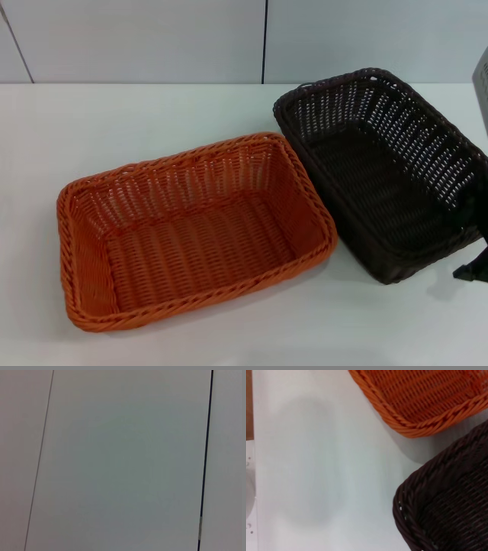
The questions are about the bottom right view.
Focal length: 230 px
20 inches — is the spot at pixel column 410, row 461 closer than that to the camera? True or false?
True

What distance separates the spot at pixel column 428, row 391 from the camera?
12.6 inches

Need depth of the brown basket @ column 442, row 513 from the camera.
11.0 inches

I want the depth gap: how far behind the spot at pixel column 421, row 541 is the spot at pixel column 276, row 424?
5.3 inches

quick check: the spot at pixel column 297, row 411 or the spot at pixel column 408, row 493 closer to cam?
The spot at pixel column 408, row 493

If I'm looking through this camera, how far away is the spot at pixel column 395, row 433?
12.4 inches

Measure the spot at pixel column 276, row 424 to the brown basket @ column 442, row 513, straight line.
9.8 inches

